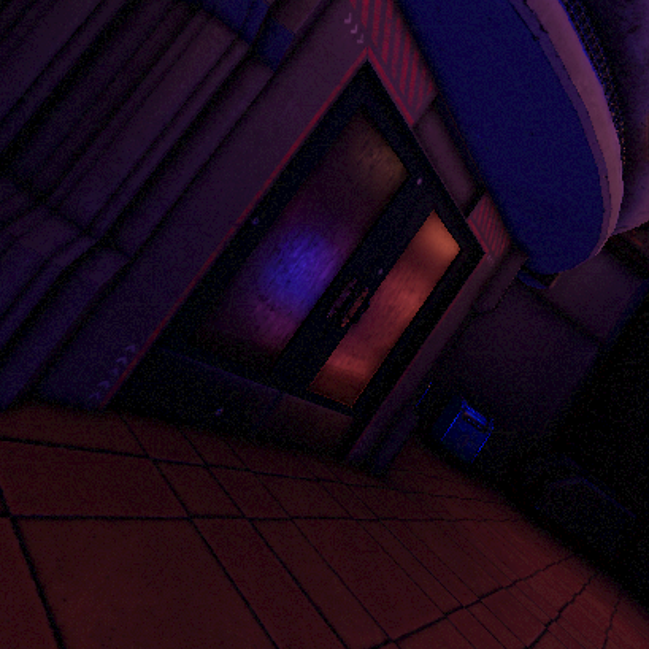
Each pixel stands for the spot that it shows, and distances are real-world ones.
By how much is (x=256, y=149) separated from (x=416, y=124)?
4.72ft

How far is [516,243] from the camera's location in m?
5.44

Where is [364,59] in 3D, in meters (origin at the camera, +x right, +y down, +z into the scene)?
(0.24, -1.61, 2.89)

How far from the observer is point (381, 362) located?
5.09 meters

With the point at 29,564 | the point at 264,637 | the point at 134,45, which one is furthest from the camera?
the point at 134,45

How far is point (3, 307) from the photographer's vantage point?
7.46 ft

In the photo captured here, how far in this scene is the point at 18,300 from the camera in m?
2.30

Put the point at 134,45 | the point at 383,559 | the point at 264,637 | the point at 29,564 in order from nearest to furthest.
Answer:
the point at 29,564, the point at 264,637, the point at 134,45, the point at 383,559

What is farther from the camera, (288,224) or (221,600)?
(288,224)

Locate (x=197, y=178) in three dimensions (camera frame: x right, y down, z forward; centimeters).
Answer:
(-66, -77, 262)

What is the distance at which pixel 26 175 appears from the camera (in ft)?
8.11

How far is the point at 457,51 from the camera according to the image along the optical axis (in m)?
2.88

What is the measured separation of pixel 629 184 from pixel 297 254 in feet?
9.10

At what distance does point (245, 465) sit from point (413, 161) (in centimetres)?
254

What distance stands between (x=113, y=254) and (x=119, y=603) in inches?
57.3

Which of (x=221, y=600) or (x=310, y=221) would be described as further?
(x=310, y=221)

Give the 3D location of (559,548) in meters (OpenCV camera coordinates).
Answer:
(4.24, 3.94, 9.44)

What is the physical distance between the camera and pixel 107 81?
8.02ft

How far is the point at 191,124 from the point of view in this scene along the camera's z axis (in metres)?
2.44

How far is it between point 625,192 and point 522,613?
3.76 metres

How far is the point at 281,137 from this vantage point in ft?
9.23

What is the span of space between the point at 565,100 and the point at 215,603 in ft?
9.89
